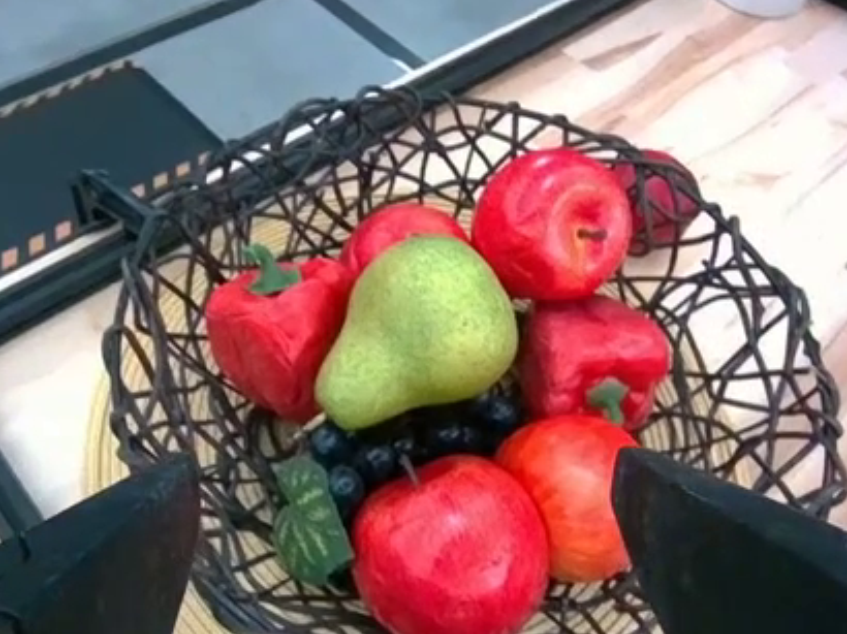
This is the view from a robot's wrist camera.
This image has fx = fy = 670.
### Which arrow key, right or left, moves a cursor on this image from the red apple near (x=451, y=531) toward the red pepper near (x=277, y=308)?
left

### If the small red fruit near (x=552, y=222) tows the red pepper near (x=277, y=308) behind it, which way is the pair heading in the image, left or right?
right

